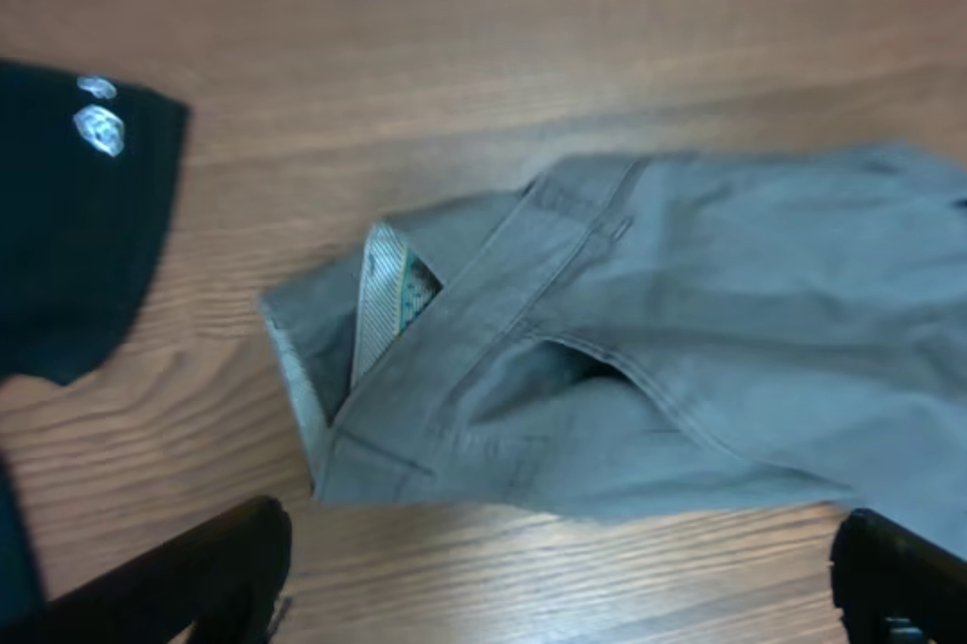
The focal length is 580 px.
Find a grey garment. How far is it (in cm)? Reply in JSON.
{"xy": [726, 331], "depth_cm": 31.7}
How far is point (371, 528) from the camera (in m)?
0.304
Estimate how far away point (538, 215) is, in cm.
31.1
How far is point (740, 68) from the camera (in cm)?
33.5
